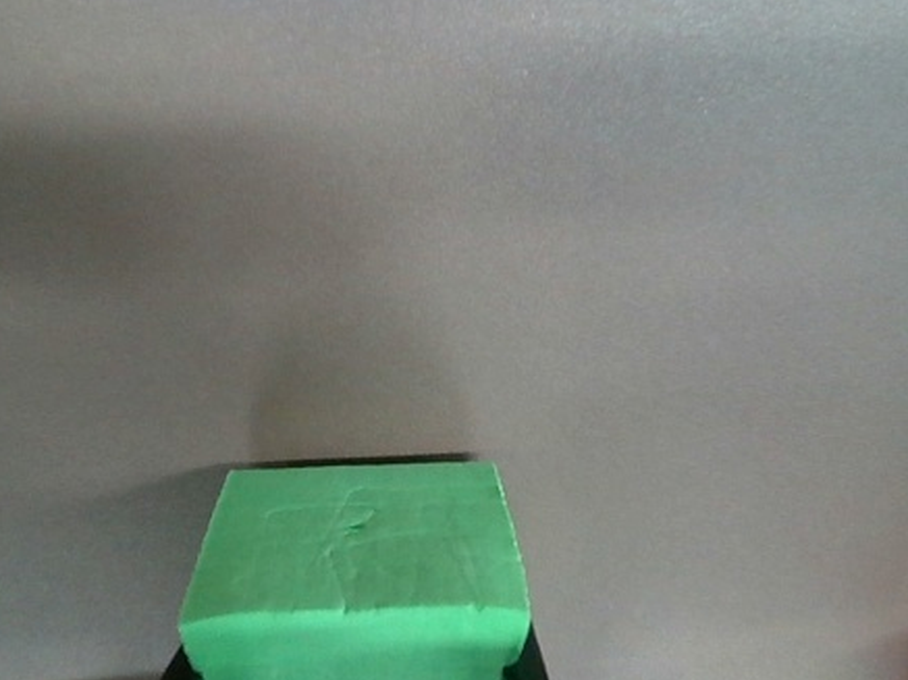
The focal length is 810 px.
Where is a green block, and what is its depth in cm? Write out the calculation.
Location: (356, 618)
Edges: (192, 661), (514, 661)
Apparent span = 514 - 192 = 322 px
True span ~ 5.4 cm
Depth = focal length * true span / apparent span = 810 * 5.4 / 322 = 13.6 cm
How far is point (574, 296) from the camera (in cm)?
18.1
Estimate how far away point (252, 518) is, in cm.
16.0
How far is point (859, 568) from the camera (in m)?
0.21
